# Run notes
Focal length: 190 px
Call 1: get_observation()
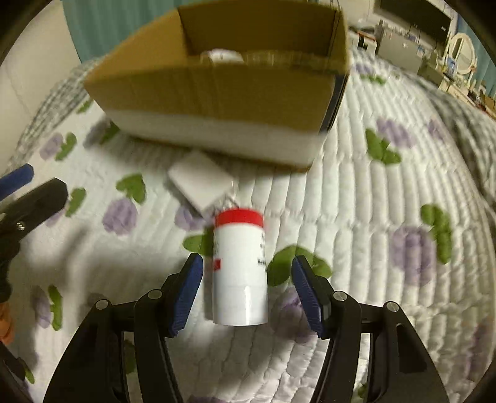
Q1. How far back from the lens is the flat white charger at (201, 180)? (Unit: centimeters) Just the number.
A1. 15.4

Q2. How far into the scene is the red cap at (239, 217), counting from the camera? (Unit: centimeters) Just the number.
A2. 12.6

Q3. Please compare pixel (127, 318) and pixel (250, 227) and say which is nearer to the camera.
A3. pixel (127, 318)

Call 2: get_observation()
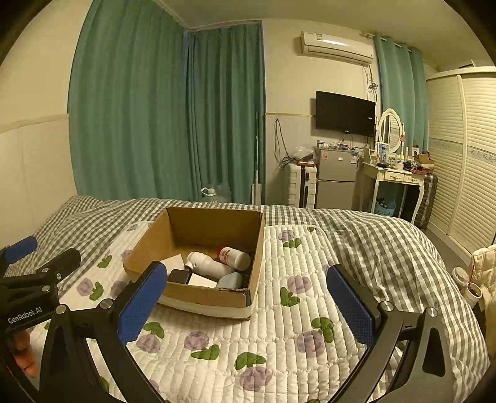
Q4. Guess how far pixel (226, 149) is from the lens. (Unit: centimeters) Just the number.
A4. 218.7

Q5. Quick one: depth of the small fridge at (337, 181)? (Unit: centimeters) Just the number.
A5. 171.0

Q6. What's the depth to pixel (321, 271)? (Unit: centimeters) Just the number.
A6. 34.1

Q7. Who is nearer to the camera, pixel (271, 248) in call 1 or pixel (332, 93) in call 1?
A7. pixel (332, 93) in call 1

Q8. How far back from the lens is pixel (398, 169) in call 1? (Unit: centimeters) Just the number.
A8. 12.9

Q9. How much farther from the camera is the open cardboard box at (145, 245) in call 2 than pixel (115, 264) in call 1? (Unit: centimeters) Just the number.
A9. 20.1

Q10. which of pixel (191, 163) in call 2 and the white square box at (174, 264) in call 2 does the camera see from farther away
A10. pixel (191, 163) in call 2

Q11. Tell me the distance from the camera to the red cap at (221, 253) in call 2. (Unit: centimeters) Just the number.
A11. 38.7

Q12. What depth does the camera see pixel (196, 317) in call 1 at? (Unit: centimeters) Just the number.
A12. 11.5

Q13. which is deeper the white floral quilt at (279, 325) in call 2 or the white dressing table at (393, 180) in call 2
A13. white dressing table

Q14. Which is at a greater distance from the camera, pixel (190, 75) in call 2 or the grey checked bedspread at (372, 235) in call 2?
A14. pixel (190, 75) in call 2

